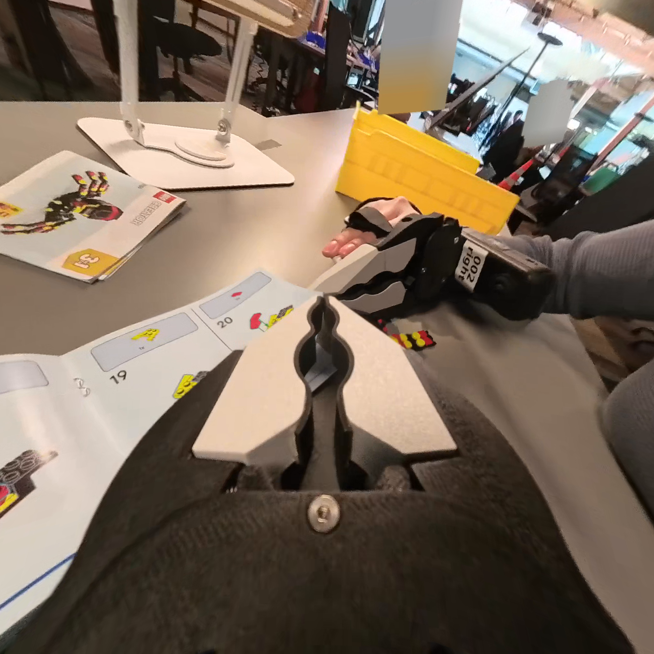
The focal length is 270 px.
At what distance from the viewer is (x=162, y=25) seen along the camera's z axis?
1.867 metres

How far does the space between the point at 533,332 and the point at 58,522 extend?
46.7 cm

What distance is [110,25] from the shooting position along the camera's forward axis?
1895mm

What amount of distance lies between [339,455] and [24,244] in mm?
250

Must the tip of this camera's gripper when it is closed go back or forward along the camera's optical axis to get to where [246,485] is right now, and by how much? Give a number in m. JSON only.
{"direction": "back", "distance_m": 0.095}

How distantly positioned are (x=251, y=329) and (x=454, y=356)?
20.0cm

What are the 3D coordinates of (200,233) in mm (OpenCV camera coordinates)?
(-120, -89, 262)

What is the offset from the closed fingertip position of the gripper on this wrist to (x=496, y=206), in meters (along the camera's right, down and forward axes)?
(0.269, -0.177, 0.284)

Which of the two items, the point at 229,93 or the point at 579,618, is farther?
the point at 229,93

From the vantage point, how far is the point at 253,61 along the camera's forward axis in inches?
131.84

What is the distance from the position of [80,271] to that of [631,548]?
431 millimetres

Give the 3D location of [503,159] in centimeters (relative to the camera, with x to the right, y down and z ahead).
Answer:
(253.4, -239.7, 393.7)

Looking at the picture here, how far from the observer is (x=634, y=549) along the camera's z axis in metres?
0.197

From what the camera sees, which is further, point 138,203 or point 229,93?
point 229,93

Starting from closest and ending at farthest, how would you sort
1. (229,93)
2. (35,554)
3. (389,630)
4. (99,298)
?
(389,630), (35,554), (99,298), (229,93)

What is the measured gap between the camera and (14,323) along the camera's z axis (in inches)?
6.00

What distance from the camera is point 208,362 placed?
170 millimetres

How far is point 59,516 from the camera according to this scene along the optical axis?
9.9 cm

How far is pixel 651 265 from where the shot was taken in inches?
10.69

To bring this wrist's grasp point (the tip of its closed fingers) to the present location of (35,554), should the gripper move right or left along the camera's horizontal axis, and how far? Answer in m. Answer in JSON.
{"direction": "left", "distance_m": 0.098}

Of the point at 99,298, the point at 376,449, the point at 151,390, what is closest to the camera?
the point at 376,449

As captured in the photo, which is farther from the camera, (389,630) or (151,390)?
(151,390)

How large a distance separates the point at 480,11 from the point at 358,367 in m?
6.966

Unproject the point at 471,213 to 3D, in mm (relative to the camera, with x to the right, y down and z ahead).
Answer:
(238, -187, 453)

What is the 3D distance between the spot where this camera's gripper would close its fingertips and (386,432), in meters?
0.094

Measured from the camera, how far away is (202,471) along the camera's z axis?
0.198ft

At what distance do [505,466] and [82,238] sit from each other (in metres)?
0.282
